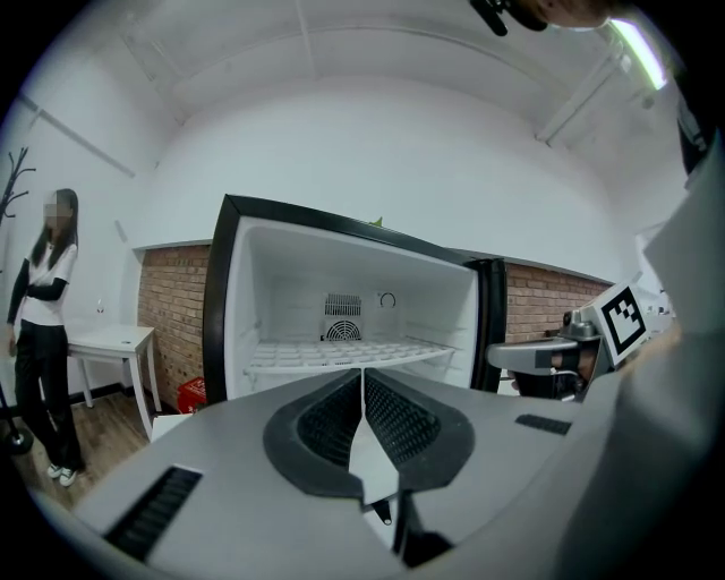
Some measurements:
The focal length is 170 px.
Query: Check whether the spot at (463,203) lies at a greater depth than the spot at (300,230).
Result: yes
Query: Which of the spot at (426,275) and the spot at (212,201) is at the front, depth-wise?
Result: spot at (426,275)
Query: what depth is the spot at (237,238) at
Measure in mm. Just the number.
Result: 130
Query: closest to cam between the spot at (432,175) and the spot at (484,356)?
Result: spot at (484,356)
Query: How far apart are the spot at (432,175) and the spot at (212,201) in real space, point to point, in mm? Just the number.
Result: 1319
